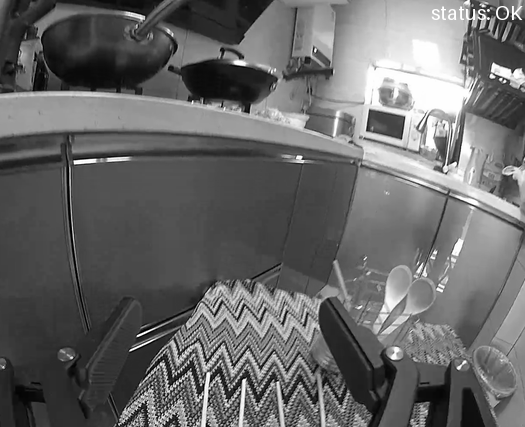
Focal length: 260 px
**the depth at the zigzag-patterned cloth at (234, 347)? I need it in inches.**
Around 14.6 inches

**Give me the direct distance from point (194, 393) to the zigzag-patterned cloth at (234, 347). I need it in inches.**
Around 4.4 inches

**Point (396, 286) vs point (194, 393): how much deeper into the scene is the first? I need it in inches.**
Around 3.4 inches

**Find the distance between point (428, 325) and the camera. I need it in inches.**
Around 19.2 inches

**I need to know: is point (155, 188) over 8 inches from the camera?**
Yes

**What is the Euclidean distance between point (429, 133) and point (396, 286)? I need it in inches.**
Around 56.2 inches

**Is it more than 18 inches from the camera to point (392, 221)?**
Yes

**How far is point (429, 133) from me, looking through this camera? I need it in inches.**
Around 52.7 inches

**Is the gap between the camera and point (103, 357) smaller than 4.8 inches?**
Yes

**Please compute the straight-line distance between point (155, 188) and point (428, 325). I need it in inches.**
Around 25.1 inches

